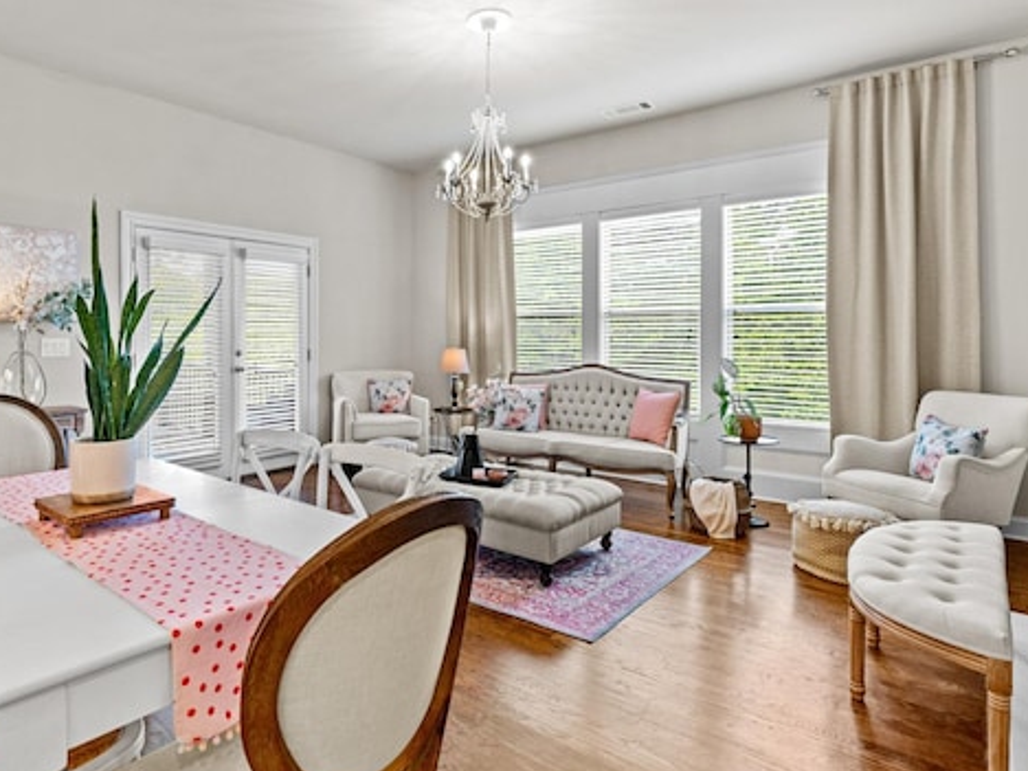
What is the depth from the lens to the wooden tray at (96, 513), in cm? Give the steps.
Opposite edges: (38, 518), (174, 505)
Real size parallel to the image plane ≈ 33.4 cm
Size in pixels = √((174 − 38)² + (518 − 505)²) = 137 px
Focal length ≈ 650 px
Depth = focal length × real size ÷ size in pixels = 650 × 33.4 ÷ 137 = 158.5 cm
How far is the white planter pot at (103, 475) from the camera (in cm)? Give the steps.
Opposite edges: (69, 470), (136, 470)
Real size parallel to the image plane ≈ 16.7 cm
Size in pixels = 136 − 69 = 67 px
Depth = focal length × real size ÷ size in pixels = 650 × 16.7 ÷ 67 = 162.0 cm
